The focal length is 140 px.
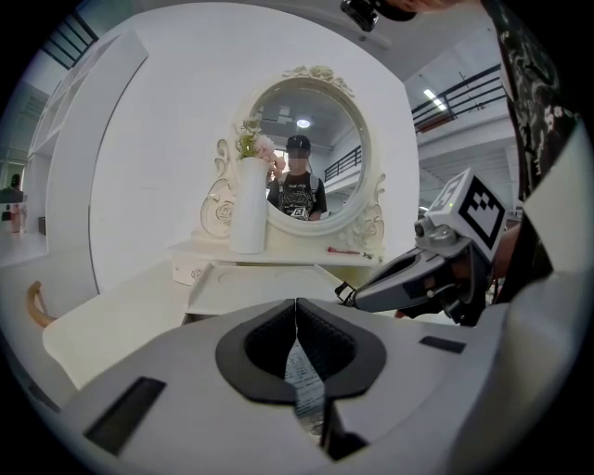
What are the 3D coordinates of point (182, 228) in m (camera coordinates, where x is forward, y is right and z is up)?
(0.373, -0.359, 0.017)

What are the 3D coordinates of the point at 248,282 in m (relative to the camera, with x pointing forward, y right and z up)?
(0.225, -0.080, -0.083)

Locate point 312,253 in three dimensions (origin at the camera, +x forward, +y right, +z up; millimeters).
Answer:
(430, 53, -61)

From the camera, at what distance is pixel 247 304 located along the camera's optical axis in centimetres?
16.7

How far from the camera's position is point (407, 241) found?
59.4 cm

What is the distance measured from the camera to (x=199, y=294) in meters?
0.159

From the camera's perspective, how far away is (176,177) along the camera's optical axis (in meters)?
0.352

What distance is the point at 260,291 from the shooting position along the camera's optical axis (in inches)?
7.99

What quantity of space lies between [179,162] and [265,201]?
13.18 inches

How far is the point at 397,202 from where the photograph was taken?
21.35 inches

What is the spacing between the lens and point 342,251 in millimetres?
471

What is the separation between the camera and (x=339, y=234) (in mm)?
480

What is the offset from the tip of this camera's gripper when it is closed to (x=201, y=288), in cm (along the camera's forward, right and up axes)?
(6.5, -14.5, -2.6)

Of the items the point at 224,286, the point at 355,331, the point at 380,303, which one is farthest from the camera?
the point at 224,286

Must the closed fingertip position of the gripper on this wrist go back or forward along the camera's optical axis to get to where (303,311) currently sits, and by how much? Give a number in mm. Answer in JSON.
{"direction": "back", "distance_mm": 20}

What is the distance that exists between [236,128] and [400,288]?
0.447 metres

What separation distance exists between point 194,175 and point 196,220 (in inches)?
5.54

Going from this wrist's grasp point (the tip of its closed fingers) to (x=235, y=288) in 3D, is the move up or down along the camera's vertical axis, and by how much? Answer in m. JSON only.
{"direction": "down", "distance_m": 0.031}

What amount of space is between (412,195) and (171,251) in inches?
38.60

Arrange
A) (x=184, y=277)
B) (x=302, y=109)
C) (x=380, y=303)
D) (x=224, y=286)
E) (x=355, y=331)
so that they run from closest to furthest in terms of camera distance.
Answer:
(x=355, y=331) < (x=380, y=303) < (x=224, y=286) < (x=184, y=277) < (x=302, y=109)

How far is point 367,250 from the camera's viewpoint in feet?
1.651

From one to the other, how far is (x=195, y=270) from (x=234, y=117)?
46.9cm

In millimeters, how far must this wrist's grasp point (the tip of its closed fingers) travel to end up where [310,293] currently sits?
116

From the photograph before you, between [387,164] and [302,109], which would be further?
[387,164]

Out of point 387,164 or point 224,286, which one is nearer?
point 224,286

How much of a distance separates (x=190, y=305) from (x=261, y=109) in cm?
61.6

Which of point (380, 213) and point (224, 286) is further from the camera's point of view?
point (380, 213)
